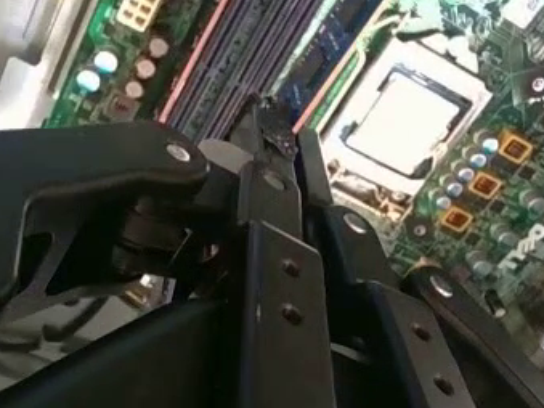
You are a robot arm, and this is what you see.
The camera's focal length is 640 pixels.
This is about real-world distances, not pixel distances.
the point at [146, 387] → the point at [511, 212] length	9.0 inches
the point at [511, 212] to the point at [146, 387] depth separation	7.8 inches
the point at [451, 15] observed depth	8.8 inches
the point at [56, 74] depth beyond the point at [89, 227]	5.4 inches
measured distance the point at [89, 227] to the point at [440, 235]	7.9 inches
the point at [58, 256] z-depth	3.7 inches
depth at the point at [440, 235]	10.8 inches
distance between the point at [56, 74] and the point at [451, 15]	5.8 inches
